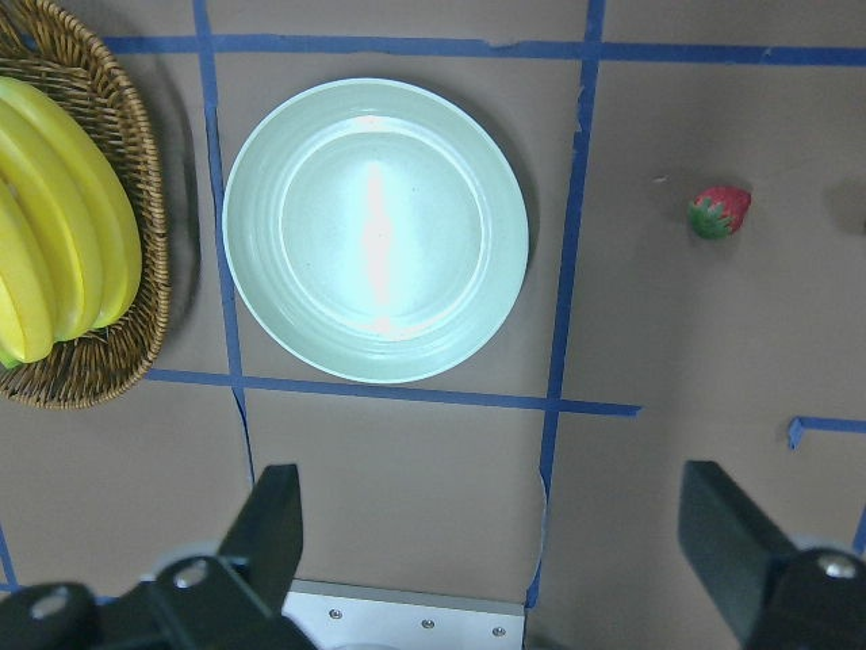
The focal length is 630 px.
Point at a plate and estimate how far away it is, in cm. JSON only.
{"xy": [376, 240], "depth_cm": 42.1}
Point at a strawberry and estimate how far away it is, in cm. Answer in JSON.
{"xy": [717, 213], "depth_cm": 37.0}
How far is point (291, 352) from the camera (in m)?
0.434
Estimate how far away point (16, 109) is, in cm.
37.4
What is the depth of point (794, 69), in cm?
36.4
